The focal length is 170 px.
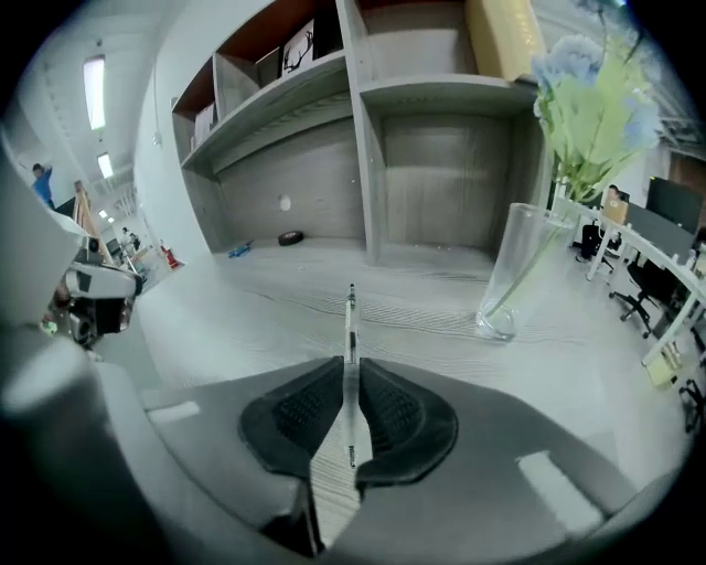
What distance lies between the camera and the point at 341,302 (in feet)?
0.75

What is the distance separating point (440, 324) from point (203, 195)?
784 mm

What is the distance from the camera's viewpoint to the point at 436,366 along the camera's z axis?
135 millimetres

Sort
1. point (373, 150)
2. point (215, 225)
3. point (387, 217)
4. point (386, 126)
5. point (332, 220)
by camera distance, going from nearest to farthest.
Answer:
point (373, 150), point (386, 126), point (387, 217), point (332, 220), point (215, 225)

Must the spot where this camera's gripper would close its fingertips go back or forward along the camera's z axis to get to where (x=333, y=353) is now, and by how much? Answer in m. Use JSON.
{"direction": "forward", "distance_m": 0.057}

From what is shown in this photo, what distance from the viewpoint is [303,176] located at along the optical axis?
39.2cm

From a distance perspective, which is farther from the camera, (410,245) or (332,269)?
(410,245)

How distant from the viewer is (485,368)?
121mm

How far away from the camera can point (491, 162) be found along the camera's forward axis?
8.75 inches

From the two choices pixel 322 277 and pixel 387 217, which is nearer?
pixel 322 277

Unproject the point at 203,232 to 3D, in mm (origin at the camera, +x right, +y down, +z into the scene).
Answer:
(-547, -160, 487)

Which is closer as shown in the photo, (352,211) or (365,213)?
(365,213)

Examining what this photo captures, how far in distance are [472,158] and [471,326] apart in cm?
30.3

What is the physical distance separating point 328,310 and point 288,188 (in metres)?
0.39

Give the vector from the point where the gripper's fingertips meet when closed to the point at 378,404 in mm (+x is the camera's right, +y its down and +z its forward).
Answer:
(23, 20, -26)

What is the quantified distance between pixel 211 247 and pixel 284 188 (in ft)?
1.25

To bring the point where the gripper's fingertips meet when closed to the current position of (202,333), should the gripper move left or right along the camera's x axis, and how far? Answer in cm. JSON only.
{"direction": "left", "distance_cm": 22.0}

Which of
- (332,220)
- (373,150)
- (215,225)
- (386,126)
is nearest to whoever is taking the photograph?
(373,150)

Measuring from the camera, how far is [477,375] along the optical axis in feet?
0.39

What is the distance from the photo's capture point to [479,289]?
0.21m

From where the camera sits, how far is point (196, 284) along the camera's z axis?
13.28 inches

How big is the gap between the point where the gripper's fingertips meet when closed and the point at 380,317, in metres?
0.10

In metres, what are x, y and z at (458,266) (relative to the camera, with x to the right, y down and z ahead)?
(0.190, -0.016, 0.268)

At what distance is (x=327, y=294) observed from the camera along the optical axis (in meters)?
0.25

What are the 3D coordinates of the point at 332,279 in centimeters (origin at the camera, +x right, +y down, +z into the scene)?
(-3.2, 0.7, 28.0)

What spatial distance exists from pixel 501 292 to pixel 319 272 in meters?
0.27

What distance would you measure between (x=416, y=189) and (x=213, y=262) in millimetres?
614
